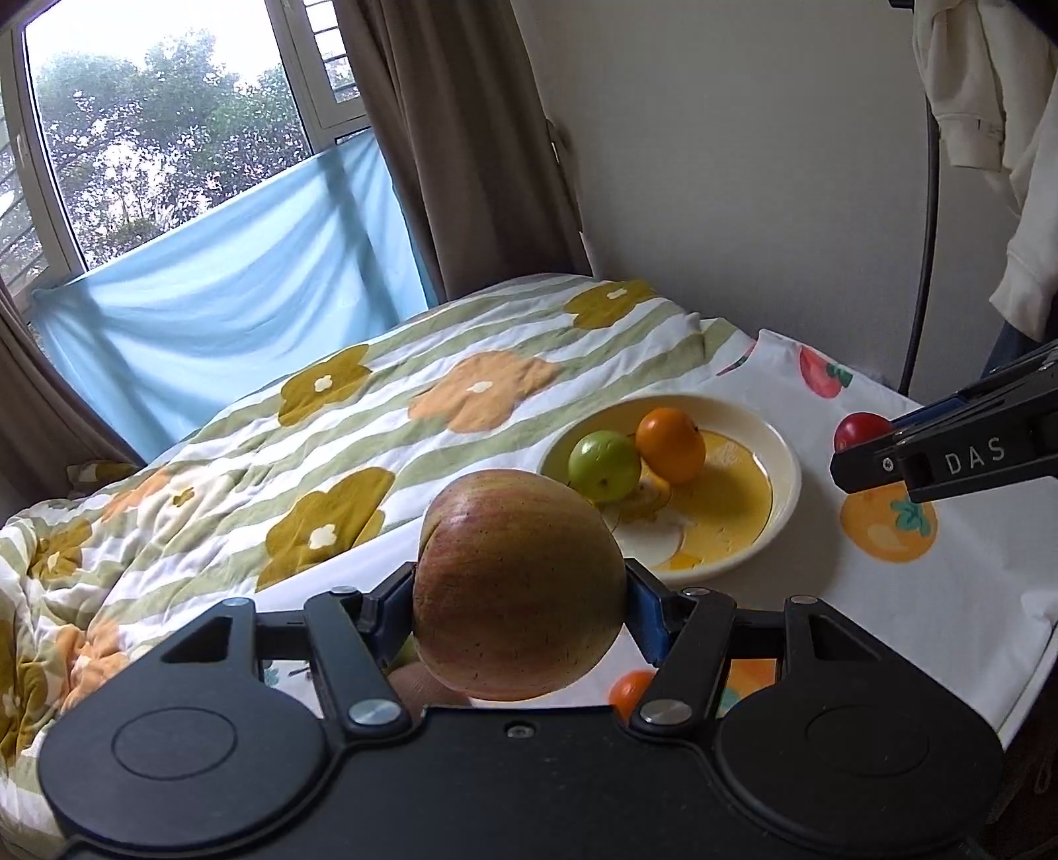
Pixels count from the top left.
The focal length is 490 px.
How far are the green apple at [604, 461] and the red tomato at [857, 428] from each other? Measure in centimeters.
Answer:
20 cm
Any idea how wide the green apple at [604, 461] is? Measure in centimeters.
Answer:
5 cm
I want to know how far the flowered quilt at [339, 452] is from the bowl at [688, 532]. Measure in centimeters.
Answer:
73 cm
How much distance separates the camera from the red tomato at [857, 428]? Measure in centimeters.
Answer:
17 cm
